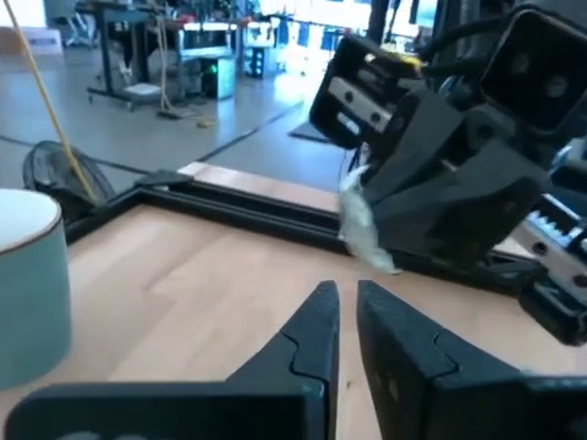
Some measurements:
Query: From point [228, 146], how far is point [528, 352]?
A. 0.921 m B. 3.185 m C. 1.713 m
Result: B
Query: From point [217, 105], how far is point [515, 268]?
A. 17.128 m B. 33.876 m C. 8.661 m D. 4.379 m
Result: D
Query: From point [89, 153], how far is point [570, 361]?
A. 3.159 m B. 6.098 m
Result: A
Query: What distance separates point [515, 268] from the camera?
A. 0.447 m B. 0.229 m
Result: A
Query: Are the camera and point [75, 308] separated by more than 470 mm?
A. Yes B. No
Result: B
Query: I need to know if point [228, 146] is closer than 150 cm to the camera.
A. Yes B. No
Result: B
